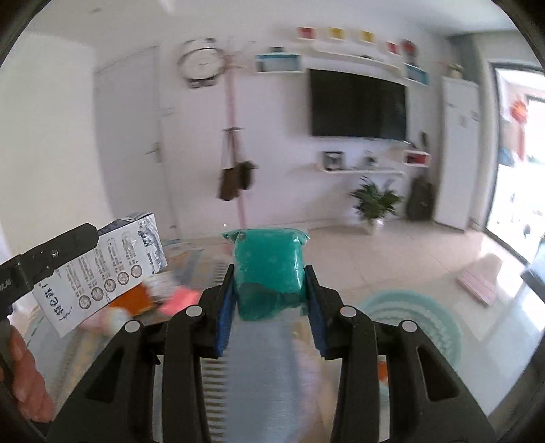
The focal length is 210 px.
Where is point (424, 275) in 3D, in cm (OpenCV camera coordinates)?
(113.7, 40.5, 122.6)

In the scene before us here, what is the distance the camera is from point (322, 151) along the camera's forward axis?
5.726ft

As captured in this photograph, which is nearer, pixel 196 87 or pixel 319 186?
pixel 196 87

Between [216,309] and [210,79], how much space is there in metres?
1.88

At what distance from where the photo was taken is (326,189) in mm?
1891

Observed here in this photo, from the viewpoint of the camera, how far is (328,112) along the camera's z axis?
1.56 m

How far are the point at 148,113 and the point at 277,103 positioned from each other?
3.824 feet

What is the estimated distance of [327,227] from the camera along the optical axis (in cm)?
203.5

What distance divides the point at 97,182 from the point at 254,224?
67.77 inches

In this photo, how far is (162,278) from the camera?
338 mm

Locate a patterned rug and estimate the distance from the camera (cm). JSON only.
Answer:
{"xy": [258, 375], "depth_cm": 20.5}

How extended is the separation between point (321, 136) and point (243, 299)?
5.948 ft

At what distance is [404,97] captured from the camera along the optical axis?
1488 millimetres

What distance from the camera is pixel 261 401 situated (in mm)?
173

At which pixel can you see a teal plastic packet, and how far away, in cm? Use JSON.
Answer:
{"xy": [269, 272], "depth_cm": 9.9}

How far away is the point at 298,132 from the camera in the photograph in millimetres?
1660

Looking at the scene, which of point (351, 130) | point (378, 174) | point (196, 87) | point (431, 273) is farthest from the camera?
point (378, 174)

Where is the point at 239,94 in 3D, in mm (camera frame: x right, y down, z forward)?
(-272, -1045, 1486)

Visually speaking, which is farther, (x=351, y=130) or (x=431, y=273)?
(x=351, y=130)
